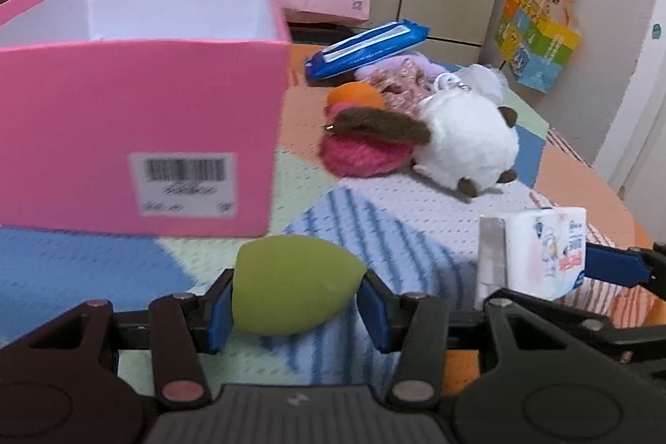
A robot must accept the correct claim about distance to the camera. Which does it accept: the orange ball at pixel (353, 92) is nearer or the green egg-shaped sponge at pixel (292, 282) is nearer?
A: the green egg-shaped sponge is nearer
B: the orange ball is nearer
A
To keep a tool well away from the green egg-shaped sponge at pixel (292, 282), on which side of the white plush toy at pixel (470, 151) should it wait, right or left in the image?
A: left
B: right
B
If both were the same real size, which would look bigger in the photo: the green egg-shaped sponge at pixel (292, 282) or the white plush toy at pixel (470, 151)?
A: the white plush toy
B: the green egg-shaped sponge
B
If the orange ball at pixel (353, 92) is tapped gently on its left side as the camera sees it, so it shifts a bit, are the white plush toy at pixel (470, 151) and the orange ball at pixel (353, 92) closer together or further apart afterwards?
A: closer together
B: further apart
A
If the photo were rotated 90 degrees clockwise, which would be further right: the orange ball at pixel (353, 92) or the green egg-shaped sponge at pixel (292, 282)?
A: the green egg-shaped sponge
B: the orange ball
B
